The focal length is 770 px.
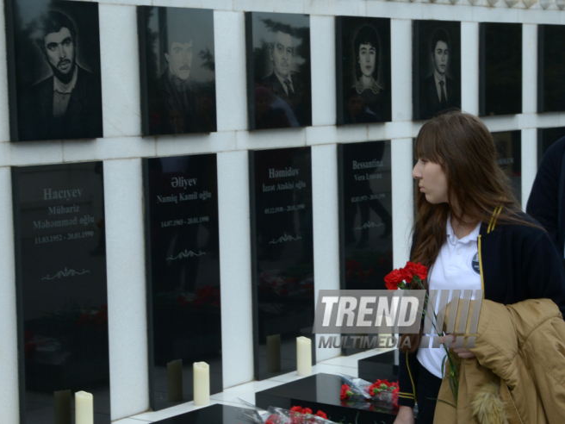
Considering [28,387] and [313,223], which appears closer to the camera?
[28,387]

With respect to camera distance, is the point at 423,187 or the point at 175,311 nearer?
the point at 423,187

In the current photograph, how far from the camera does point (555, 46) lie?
11.0 m

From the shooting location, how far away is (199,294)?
694 cm

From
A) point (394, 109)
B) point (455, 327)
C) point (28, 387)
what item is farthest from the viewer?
point (394, 109)

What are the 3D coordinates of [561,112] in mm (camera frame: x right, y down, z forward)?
(4055, -1448, 11270)

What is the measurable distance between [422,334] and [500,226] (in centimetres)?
50

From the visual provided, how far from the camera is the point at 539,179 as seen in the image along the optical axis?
13.0ft

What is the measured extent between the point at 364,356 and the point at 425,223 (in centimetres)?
566

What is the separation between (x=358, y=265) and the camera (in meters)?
8.45

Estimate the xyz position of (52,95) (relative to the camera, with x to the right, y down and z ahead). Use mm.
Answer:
(-1728, -879, 5826)

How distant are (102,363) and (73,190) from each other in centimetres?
144

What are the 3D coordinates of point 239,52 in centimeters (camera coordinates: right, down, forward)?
(-41, -151, 732)

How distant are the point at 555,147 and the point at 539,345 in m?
1.83

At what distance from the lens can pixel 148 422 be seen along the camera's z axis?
637 cm

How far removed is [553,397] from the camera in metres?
2.34

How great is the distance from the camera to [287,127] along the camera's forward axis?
7.63 m

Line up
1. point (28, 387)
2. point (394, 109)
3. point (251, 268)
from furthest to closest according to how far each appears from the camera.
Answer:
1. point (394, 109)
2. point (251, 268)
3. point (28, 387)

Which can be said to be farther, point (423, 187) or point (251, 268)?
point (251, 268)

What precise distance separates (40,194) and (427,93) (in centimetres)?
497

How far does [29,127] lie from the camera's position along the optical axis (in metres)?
5.71

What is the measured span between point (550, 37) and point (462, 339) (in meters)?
9.50

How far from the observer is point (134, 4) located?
648 cm
